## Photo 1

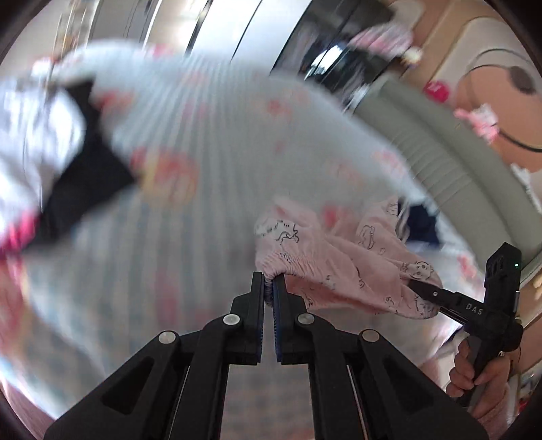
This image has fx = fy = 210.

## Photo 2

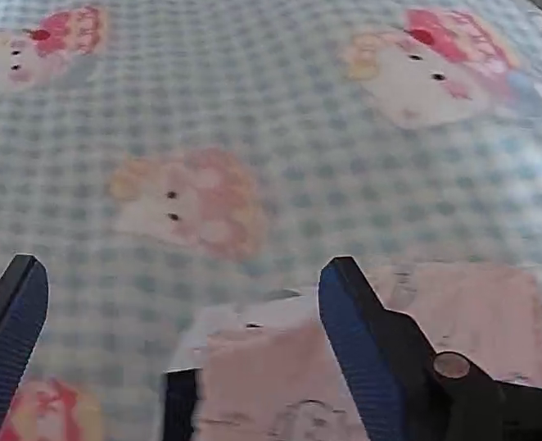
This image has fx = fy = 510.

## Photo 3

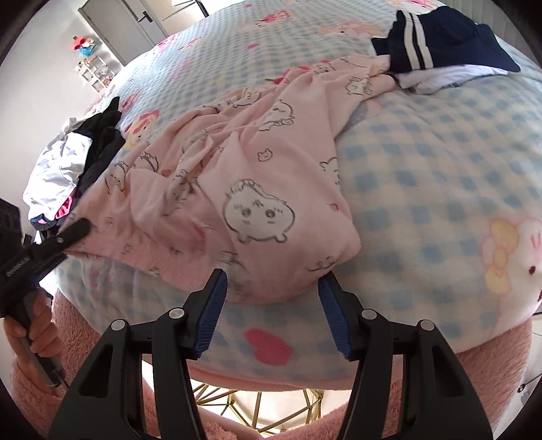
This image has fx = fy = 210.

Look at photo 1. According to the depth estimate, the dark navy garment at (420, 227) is forty-four centimetres from the camera.
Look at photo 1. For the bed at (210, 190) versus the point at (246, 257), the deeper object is the bed at (210, 190).
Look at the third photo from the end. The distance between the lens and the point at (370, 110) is one hundred seventeen centimetres.
